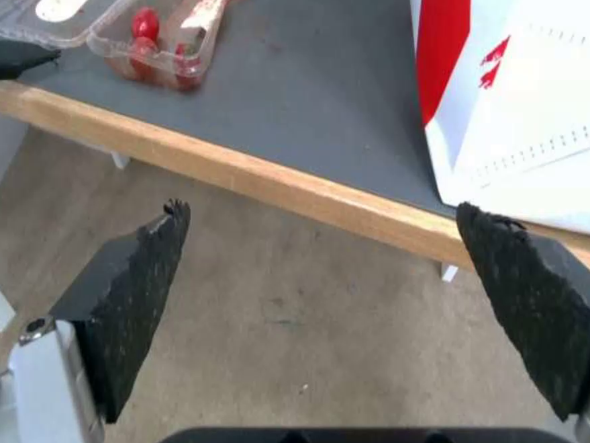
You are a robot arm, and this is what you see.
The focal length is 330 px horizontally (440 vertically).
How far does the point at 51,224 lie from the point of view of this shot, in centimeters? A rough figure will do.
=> 117
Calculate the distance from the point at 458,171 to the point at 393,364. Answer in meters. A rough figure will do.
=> 0.87
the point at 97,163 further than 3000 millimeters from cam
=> No.
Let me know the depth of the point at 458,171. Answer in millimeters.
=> 224
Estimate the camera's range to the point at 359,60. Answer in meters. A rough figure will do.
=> 0.34
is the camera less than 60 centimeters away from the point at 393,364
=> No.
